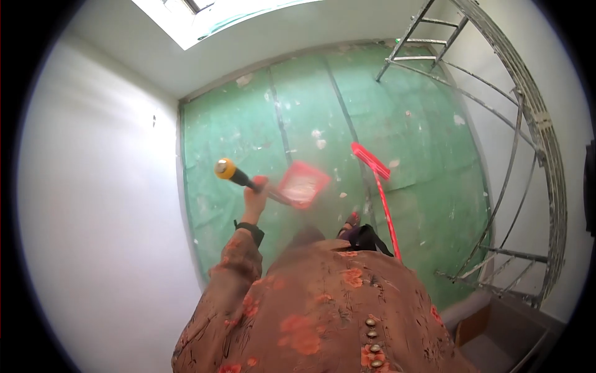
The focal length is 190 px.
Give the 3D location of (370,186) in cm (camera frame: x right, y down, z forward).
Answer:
(44.2, -1.8, 129.5)

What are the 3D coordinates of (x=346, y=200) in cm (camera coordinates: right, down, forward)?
(27.5, 8.0, 133.8)

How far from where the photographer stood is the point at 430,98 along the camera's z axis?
50.08 inches

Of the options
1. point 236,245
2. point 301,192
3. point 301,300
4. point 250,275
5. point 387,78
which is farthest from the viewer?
point 387,78

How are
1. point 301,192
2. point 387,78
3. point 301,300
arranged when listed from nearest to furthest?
1. point 301,300
2. point 301,192
3. point 387,78

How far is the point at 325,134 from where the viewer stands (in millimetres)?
1389

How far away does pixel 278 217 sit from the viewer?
4.530 feet

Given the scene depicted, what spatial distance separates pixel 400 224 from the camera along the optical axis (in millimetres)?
1278

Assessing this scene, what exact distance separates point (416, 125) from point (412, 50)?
864 mm

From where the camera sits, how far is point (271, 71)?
58.43 inches

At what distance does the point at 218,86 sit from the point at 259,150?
876mm

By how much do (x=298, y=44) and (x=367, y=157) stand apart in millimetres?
1325

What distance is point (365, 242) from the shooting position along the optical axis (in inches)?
14.09

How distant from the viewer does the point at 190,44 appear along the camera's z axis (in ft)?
3.060

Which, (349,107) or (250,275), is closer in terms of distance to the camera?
(250,275)

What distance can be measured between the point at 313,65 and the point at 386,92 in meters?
0.675

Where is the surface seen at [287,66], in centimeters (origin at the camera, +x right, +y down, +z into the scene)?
(-18.6, -110.4, 146.3)

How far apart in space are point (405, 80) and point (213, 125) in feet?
5.809

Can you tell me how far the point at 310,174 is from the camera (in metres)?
1.232

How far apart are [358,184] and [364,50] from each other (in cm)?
128.5

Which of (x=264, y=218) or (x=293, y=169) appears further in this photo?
(x=264, y=218)

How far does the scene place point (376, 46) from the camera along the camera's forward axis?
1396 millimetres

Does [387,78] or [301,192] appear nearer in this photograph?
[301,192]
